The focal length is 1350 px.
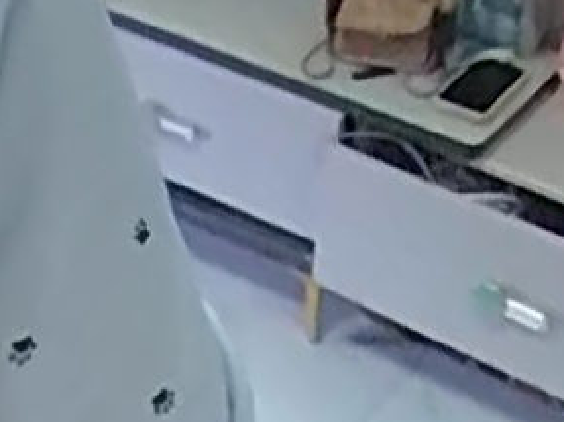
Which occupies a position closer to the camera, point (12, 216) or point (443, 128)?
point (12, 216)

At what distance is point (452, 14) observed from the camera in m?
1.854

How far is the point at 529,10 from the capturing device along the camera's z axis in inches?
74.45

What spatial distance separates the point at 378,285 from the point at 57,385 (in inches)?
65.49

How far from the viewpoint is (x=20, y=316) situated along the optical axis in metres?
0.244

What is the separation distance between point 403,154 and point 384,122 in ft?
0.169

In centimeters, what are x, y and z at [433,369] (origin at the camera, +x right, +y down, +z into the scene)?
(23.4, 24.6, 207.4)

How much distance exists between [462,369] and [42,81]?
1.866 metres

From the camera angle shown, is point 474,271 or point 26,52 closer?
point 26,52

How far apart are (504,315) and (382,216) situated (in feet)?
0.716

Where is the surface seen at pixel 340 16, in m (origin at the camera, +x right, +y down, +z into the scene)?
(0.082, -0.271, 1.867)

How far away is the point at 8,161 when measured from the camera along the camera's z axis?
235 mm

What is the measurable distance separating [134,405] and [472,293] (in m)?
1.581

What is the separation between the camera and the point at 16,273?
0.241 metres

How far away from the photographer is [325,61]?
1.902 meters

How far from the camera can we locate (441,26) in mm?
1896

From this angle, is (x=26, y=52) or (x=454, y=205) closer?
(x=26, y=52)

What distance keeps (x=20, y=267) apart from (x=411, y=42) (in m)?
1.672

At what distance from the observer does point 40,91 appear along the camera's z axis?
9.35 inches

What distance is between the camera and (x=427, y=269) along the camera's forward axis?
185.2 centimetres

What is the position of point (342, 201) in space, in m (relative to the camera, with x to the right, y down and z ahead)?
(0.087, -0.014, 1.910)
